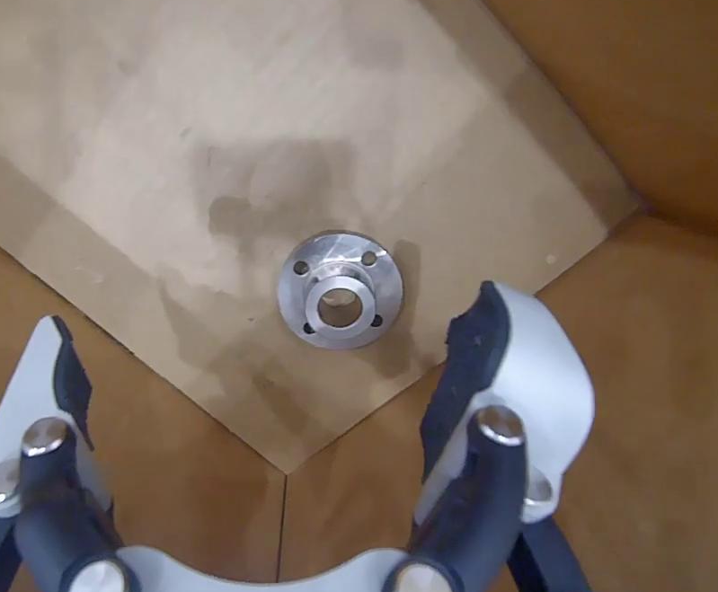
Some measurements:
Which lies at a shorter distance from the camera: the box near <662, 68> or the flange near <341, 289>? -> The box
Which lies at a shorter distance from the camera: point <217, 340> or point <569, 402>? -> Point <569, 402>
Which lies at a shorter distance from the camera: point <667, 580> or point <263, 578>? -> Point <667, 580>
